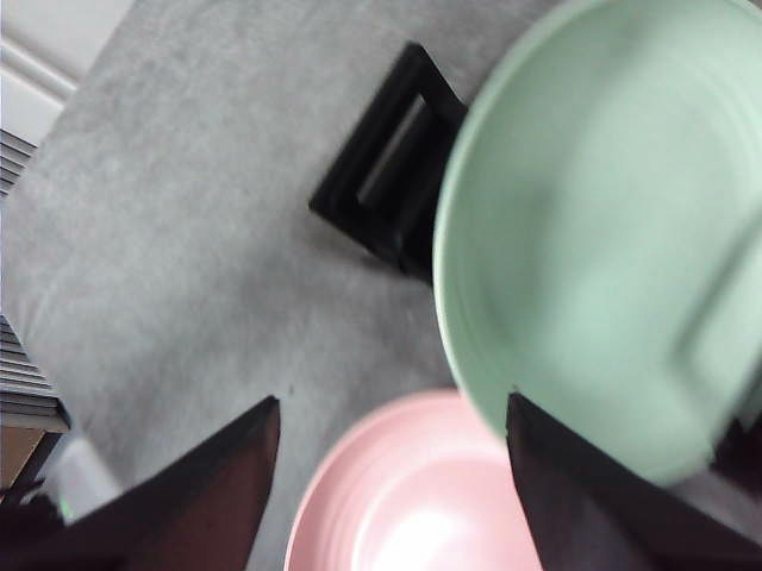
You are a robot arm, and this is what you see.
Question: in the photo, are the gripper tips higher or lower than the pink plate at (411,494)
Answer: Higher.

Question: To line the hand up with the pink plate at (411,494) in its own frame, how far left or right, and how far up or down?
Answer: 1.2 centimetres to the right, 16.4 centimetres down.

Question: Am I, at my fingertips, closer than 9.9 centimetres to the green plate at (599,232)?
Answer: No.

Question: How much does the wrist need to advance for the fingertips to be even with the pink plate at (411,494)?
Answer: 15.2 centimetres.

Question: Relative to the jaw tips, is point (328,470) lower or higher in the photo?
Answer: Lower.

